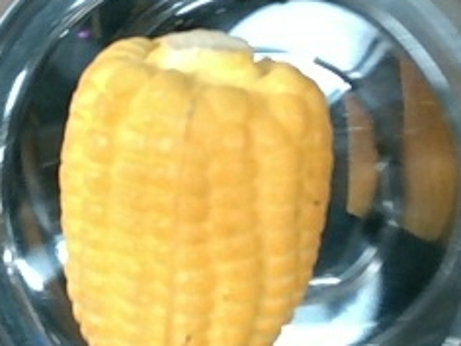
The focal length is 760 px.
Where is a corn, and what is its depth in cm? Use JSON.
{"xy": [198, 153], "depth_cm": 12.4}
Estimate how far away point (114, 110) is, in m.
0.129
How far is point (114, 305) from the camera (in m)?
0.132
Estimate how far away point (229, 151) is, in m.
0.125
